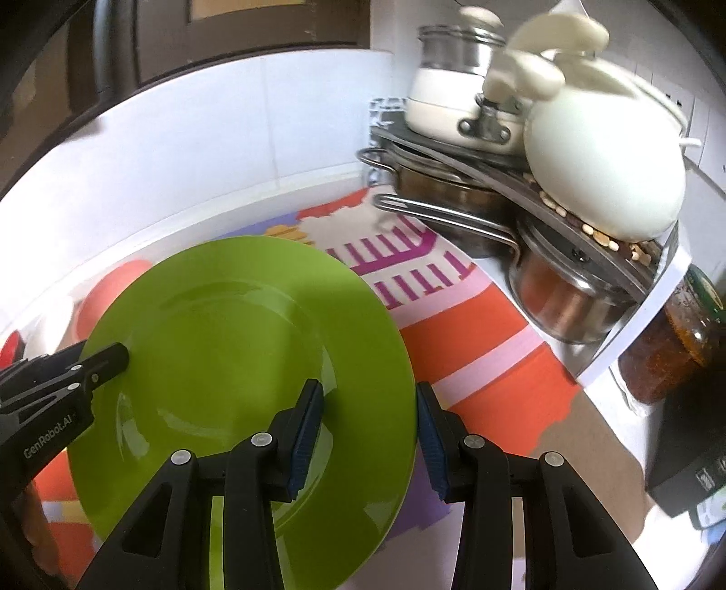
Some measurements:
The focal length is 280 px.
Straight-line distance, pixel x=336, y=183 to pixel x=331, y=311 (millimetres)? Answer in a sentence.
It comes to 303 mm.
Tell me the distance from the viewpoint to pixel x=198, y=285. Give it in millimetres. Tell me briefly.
160 mm from the camera.
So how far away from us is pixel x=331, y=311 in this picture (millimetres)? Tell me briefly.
Roughly 141 mm from the viewpoint.
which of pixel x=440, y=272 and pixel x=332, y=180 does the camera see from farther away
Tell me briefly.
Pixel x=332, y=180, by depth.
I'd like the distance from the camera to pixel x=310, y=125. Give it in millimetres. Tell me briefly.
Somewhere near 307 mm.
